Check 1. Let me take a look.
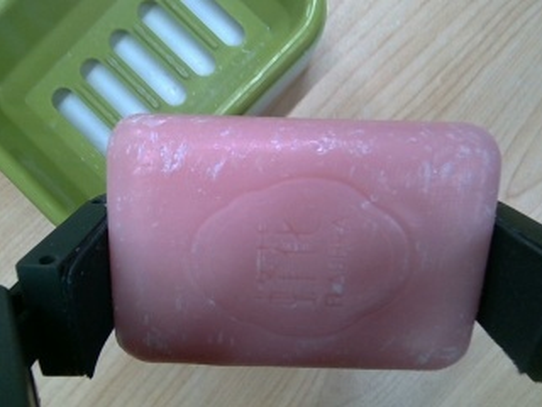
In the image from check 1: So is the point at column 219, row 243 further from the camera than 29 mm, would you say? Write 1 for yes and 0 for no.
1

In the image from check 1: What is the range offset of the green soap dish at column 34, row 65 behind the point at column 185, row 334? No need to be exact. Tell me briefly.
67 mm behind.

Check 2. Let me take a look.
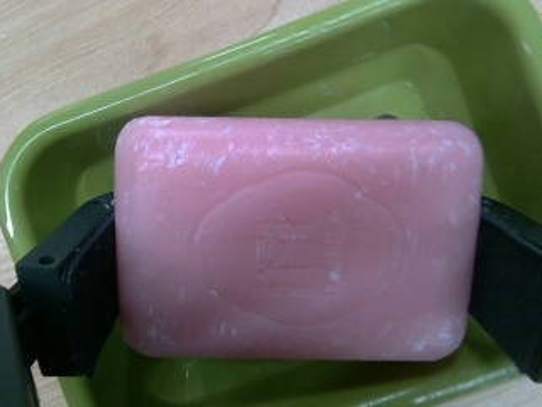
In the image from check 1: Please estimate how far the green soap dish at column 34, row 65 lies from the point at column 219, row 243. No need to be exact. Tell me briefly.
Around 128 mm.

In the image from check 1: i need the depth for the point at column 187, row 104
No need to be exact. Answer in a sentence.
I'd estimate 146 mm.

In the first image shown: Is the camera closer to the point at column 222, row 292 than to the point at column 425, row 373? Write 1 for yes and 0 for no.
1

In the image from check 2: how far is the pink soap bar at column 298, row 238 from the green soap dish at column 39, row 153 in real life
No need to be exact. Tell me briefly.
Roughly 60 mm.

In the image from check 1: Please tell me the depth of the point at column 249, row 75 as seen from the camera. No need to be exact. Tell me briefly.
About 129 mm.

